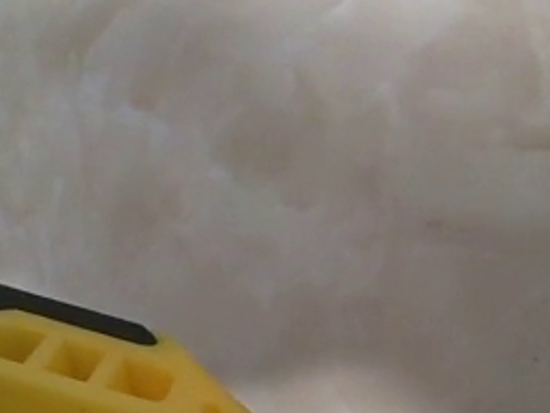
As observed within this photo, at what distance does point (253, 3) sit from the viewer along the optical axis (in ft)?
0.653

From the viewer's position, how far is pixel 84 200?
0.238 meters

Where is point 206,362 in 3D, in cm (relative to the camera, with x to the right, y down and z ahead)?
(-1.6, 3.7, 20.1)

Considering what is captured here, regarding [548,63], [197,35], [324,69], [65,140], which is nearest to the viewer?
[548,63]

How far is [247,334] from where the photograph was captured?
0.192m

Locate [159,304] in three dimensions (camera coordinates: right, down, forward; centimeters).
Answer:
(-2.9, 2.5, 21.4)

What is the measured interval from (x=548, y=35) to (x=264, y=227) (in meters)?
0.075

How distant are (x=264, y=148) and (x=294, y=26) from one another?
0.027 m

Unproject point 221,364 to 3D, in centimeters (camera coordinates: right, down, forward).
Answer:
(-1.2, 3.7, 19.7)

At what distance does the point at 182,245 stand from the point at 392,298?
6.4 cm

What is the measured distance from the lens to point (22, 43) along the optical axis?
0.867 feet

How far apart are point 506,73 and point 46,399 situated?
9.7cm

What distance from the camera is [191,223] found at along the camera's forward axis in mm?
208

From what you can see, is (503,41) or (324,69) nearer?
(503,41)

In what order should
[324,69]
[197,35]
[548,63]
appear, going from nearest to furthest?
[548,63] → [324,69] → [197,35]

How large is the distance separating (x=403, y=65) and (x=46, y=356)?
3.41 inches

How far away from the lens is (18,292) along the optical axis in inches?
6.22

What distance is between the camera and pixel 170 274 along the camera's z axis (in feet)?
0.694

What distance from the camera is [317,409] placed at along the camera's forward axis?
0.176 meters

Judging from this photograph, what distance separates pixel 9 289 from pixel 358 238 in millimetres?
68

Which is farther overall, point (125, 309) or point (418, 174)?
point (125, 309)

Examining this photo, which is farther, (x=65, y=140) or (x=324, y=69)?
(x=65, y=140)

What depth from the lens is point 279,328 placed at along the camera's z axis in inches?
7.31
